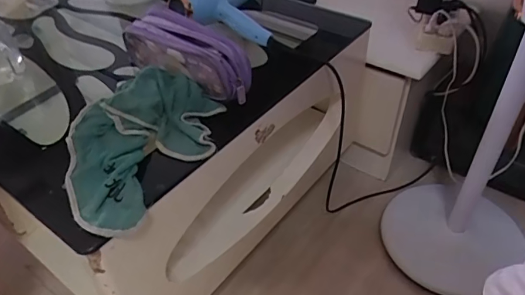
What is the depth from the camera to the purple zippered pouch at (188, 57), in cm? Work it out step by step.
Opposite edges: (125, 28), (251, 82)
True span across the line of sight ≈ 21.1 cm
Span in the image = √((251 - 125)² + (82 - 28)²) = 137 px
Focal length ≈ 440 px
Depth = focal length · true span / span in the image = 440 · 21.1 / 137 = 67.8 cm
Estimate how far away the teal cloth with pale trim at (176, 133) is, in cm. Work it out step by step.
Opposite edges: (71, 214), (201, 88)
True span across the line of sight ≈ 24.5 cm
Span in the image = √((201 - 71)² + (214 - 88)²) = 181 px
Depth = focal length · true span / span in the image = 440 · 24.5 / 181 = 59.6 cm
